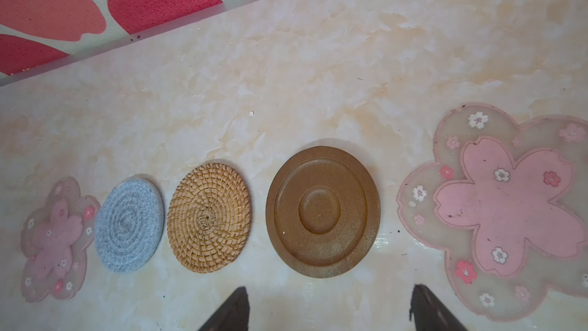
The span of the brown coaster at pixel 323,199 from edge to edge is 4.3 inches.
